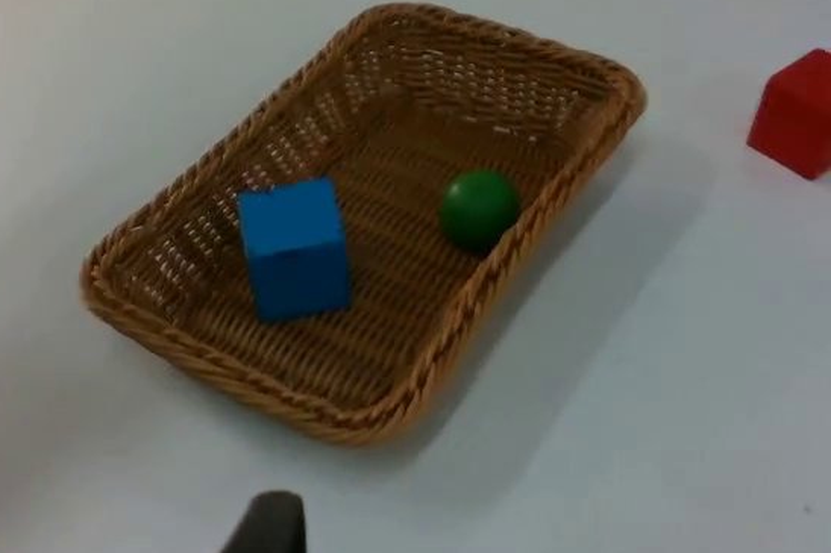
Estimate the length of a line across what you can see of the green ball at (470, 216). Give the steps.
Actual span ~ 4.4 cm
Edges: (450, 240), (504, 178)
Apparent span = sqrt((504 - 450)**2 + (240 - 178)**2) = 82 px
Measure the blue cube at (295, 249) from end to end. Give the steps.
Actual span ~ 6.9 cm
Edges: (283, 186), (308, 314)
Apparent span = sqrt((308 - 283)**2 + (314 - 186)**2) = 130 px
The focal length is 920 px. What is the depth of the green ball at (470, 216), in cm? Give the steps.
Distance from the camera = focal length * actual span / apparent span = 920 * 4.4 / 82 = 49.4 cm
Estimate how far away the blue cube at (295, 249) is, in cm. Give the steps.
Distance from the camera = focal length * actual span / apparent span = 920 * 6.9 / 130 = 48.8 cm
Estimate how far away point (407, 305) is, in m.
0.49
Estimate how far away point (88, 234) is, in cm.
57.1
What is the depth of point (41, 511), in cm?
44.3
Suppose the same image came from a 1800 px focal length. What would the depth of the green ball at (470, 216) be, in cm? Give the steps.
Distance from the camera = focal length * actual span / apparent span = 1800 * 4.4 / 82 = 96.6 cm
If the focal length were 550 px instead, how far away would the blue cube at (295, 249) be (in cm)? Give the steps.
Distance from the camera = focal length * actual span / apparent span = 550 * 6.9 / 130 = 29.2 cm
